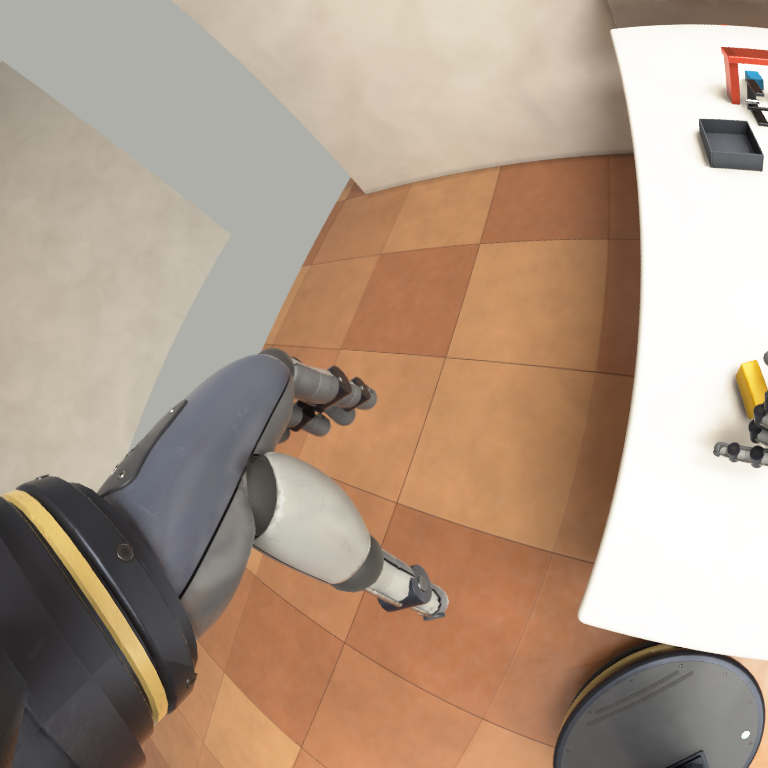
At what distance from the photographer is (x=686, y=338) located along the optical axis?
37.0cm

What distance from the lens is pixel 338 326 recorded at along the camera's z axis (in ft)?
6.579

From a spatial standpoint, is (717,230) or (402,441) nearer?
(717,230)

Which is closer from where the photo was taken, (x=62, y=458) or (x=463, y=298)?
(x=463, y=298)

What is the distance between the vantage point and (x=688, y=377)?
35.4 cm

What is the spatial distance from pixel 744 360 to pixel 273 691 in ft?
6.351

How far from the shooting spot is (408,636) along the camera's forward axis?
3.740 ft

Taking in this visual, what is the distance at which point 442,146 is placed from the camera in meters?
1.853

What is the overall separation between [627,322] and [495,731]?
1.427m

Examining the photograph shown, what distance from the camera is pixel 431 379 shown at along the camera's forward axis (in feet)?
5.046

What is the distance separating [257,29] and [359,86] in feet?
2.122

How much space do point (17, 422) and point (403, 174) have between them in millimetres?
3639

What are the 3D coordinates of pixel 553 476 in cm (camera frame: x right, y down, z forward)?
(53.3, 29.1, 111.8)

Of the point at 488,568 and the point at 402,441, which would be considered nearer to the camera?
the point at 488,568

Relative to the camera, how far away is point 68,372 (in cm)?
262.2

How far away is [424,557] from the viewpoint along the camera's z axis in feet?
4.081

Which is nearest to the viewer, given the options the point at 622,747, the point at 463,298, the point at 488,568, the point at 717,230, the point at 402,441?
the point at 717,230

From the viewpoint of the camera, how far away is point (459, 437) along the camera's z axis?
4.479 ft

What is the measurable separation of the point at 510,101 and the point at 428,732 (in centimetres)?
258.8

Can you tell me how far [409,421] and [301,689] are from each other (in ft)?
4.065

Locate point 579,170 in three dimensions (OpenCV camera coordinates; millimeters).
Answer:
(949, -1037, 1522)

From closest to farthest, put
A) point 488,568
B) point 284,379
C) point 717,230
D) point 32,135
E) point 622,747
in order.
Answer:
point 284,379, point 717,230, point 622,747, point 488,568, point 32,135

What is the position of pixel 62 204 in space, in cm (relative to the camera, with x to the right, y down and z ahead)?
(-281.2, -157.0, 231.1)
